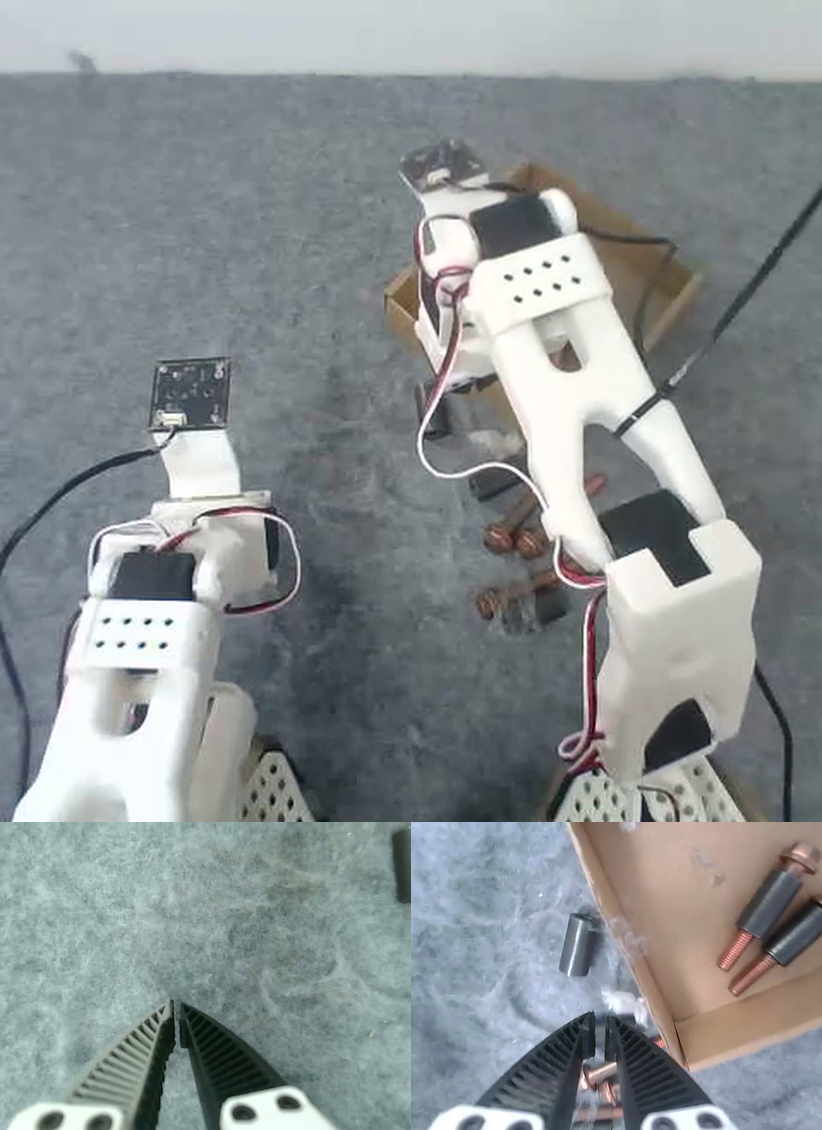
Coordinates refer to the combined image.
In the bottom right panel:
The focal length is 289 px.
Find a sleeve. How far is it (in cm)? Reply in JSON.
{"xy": [579, 944], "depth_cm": 16.5}
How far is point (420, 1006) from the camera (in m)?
0.184
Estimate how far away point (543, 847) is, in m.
0.163
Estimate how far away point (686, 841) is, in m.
0.159
